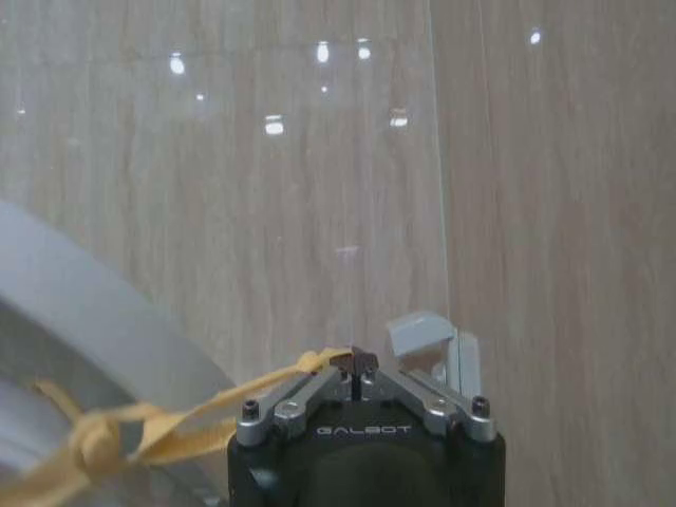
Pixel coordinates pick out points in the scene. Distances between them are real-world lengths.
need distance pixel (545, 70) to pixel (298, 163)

About 18.7 inches apart.

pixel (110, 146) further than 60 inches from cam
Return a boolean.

False

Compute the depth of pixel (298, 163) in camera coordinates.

28.7 inches from the camera.

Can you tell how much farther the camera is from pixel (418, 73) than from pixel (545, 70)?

Pixel (418, 73) sits 14.2 inches further back.

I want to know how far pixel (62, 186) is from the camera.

Approximately 28.9 inches.

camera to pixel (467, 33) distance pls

About 23.2 inches from the camera.

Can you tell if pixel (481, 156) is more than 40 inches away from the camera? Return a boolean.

False

